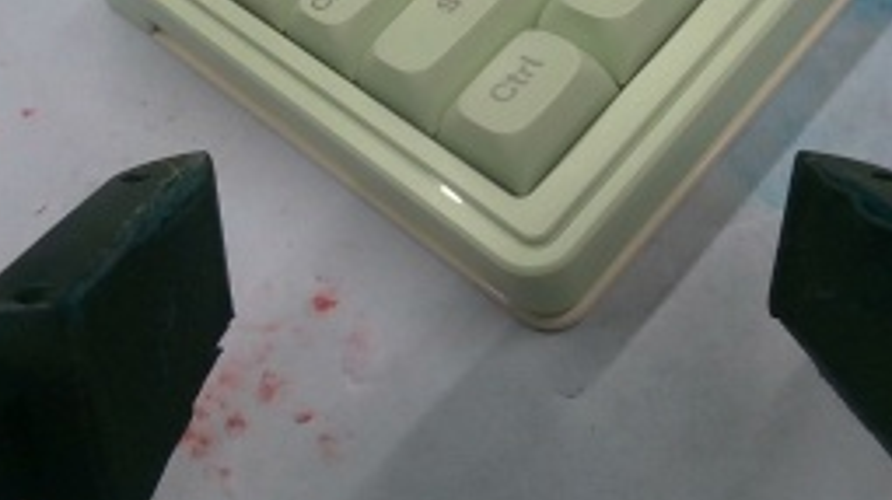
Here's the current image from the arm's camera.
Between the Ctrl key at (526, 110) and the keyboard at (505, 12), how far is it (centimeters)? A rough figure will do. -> Approximately 2 cm.
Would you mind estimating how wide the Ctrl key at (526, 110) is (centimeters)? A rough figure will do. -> Approximately 2 cm.
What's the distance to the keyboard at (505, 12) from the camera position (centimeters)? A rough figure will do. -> Approximately 12 cm.
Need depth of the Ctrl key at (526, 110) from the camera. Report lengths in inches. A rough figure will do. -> Approximately 4 in.
